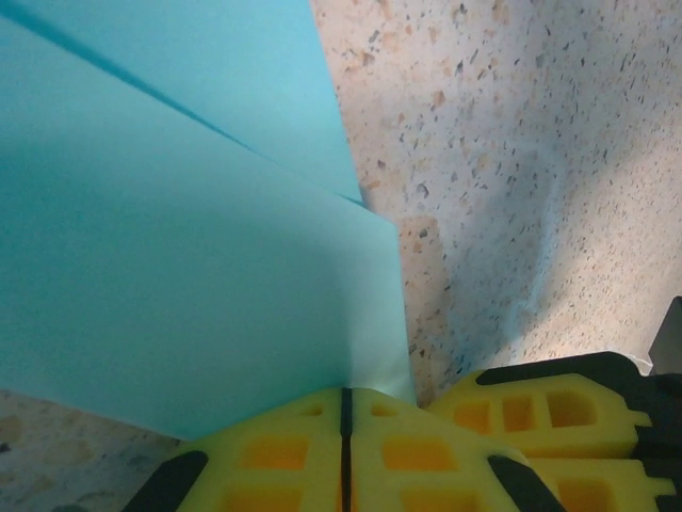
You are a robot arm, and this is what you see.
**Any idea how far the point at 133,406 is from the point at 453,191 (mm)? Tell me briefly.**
Best guess: 80 mm.

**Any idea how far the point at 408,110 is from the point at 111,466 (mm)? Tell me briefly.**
Best guess: 81 mm.

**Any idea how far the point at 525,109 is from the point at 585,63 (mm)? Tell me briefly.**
Best guess: 36 mm.

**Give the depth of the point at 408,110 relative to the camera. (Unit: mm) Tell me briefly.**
82 mm.

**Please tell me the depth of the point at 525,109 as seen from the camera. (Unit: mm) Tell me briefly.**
112 mm from the camera.

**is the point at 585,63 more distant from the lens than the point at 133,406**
yes

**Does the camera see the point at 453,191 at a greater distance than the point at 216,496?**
yes

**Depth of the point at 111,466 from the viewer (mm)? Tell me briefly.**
About 63 mm from the camera.

